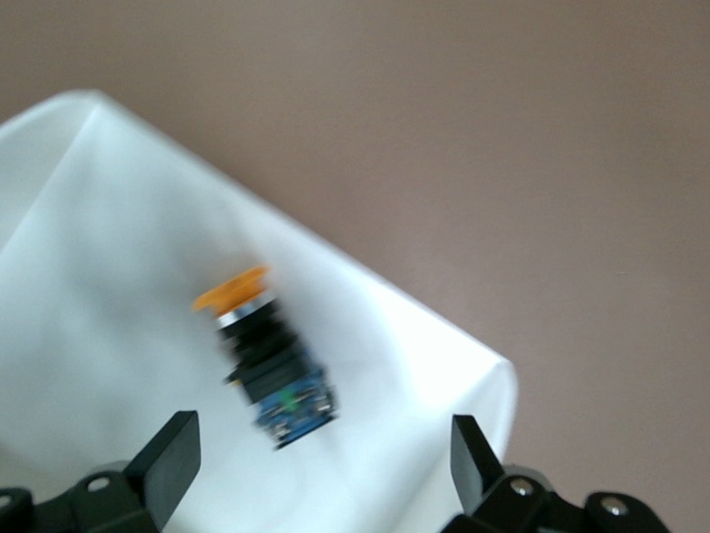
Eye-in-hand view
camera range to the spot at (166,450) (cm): 12
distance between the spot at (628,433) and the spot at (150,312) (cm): 47
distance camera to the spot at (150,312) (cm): 23
